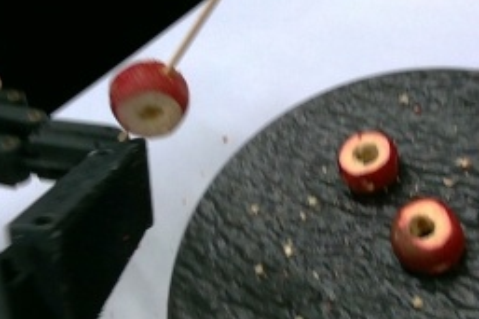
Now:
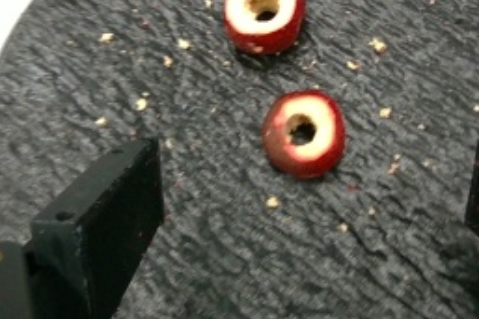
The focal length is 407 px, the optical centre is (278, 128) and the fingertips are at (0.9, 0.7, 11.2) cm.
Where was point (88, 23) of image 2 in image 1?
[238, 205]
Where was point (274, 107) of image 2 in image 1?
[396, 215]
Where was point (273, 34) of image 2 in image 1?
[379, 170]
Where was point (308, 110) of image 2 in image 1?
[423, 209]
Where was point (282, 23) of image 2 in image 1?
[384, 160]
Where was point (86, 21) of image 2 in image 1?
[237, 205]
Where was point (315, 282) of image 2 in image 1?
out of view
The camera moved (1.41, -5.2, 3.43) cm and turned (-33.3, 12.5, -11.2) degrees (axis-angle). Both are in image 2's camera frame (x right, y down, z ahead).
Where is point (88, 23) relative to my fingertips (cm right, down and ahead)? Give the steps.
Same point in image 1: (238, 205)
Lens distortion: small
With the camera's turn undone = (238, 205) rotated by (33.3, -12.5, 11.2) degrees = (146, -64)
Disparity in y = -64 - 23 = -87 px
Pixels from centre = -64 - 128 = -192 px
Depth = (focal length · move down - pixels from centre · move ahead) / disparity = (407 · (-5.2) - (-192) · 3.43) / (-87) = (-2116.4 - (-658.56)) / (-87) = -1457.84 / (-87) = 16.8 cm
Right of the camera = (x - centre x) · depth / focal length = (88 - 278) · 16.8 / 407 = -7.8 cm
Down from the camera = (y - centre y) · depth / focal length = (23 - 128) · 16.8 / 407 = -4.3 cm
From the fingertips = (right, down, depth) - fingertips = (-7.8, -4.3, 16.8) - (0.9, 0.7, 11.2) = (-8.7, -5.0, 5.6) cm
If I closed now, would that point be between the fingertips? no
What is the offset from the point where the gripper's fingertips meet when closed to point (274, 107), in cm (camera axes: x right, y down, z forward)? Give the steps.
Same point in image 1: (396, 215)
Lens distortion: small
With the camera's turn undone = (396, 215) rotated by (33.3, -12.5, 11.2) degrees = (310, -15)
Disparity in y = -15 - 107 = -122 px
Pixels from centre = -15 - 128 = -143 px
Depth = (focal length · move down - pixels from centre · move ahead) / disparity = (407 · (-5.2) - (-143) · 3.43) / (-122) = (-2116.4 - (-490.49)) / (-122) = -1625.91 / (-122) = 13.3 cm
Right of the camera = (x - centre x) · depth / focal length = (274 - 278) · 13.3 / 407 = -0.1 cm
Down from the camera = (y - centre y) · depth / focal length = (107 - 128) · 13.3 / 407 = -0.7 cm
From the fingertips = (right, down, depth) - fingertips = (-0.1, -0.7, 13.3) - (0.9, 0.7, 11.2) = (-1.0, -1.4, 2.1) cm
If I closed now, would that point be between the fingertips? no
